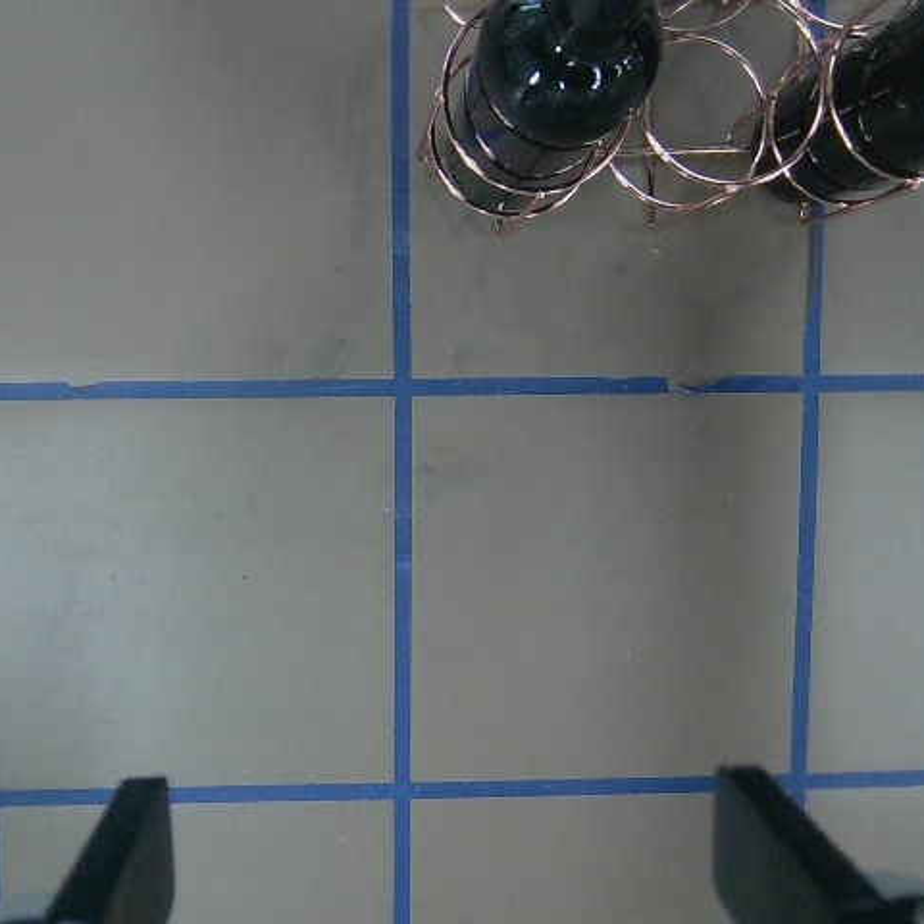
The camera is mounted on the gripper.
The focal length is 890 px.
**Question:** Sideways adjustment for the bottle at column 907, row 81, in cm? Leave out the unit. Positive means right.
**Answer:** 20.3

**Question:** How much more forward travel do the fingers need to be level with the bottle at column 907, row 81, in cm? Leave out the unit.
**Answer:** 21.2

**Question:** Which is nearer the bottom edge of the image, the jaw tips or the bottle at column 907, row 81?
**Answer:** the jaw tips

